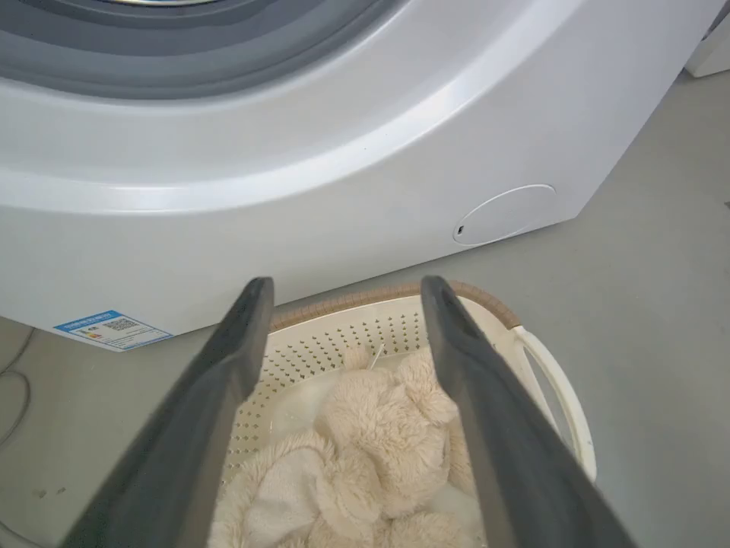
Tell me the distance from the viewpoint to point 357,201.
approximately 31.3 centimetres

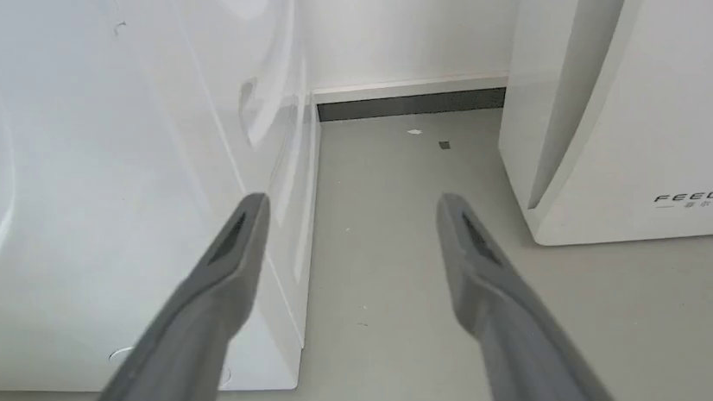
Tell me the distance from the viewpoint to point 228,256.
approximately 8.7 centimetres

